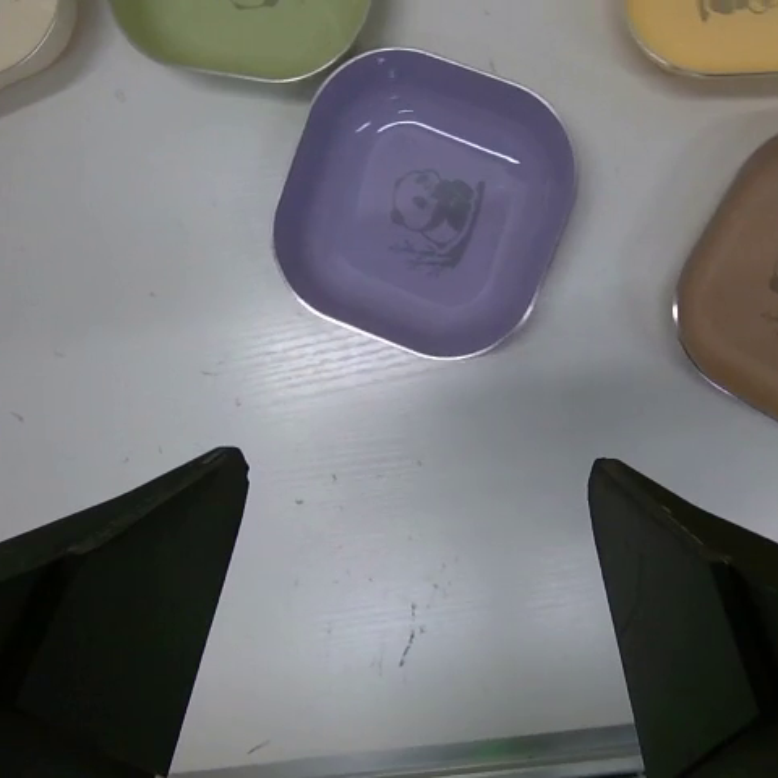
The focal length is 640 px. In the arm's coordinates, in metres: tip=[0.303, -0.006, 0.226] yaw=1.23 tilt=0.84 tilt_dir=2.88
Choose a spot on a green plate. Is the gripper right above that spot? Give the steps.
Green plate: pixel (250, 39)
Going straight down, the gripper lands at: (462, 408)
Gap right in the image: about -0.121 m
Gap up in the image: about 0.206 m
Image right, in the arm's axes = (cos(yaw), sin(yaw)) = (cos(1.23), sin(1.23)) = (0.334, 0.942)
Image up, in the arm's axes = (-sin(yaw), cos(yaw)) = (-0.942, 0.334)
Move = gap right * image right + gap up * image up = -0.121 * (0.334, 0.942) + 0.206 * (-0.942, 0.334) = (-0.234, -0.045) m
Target = tip + move = (0.303, -0.006) + (-0.234, -0.045) = (0.069, -0.051) m
Length of the move = sqrt((-0.234)^2 + (-0.045)^2) = 0.238 m
Lined up (within 0.02 m)? 0.238 >= 0.02, so no
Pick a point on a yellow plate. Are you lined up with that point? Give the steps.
Yellow plate: pixel (692, 36)
Going straight down, the gripper lands at: (462, 408)
Gap right in the image: about 0.120 m
Gap up in the image: about 0.200 m
Image right, in the arm's axes = (cos(yaw), sin(yaw)) = (cos(1.23), sin(1.23)) = (0.334, 0.942)
Image up, in the arm's axes = (-sin(yaw), cos(yaw)) = (-0.942, 0.334)
Move = gap right * image right + gap up * image up = 0.120 * (0.334, 0.942) + 0.200 * (-0.942, 0.334) = (-0.148, 0.180) m
Target = tip + move = (0.303, -0.006) + (-0.148, 0.180) = (0.155, 0.174) m
Length of the move = sqrt((-0.148)^2 + 0.180^2) = 0.233 m
Lined up (within 0.02 m)? 0.233 >= 0.02, so no
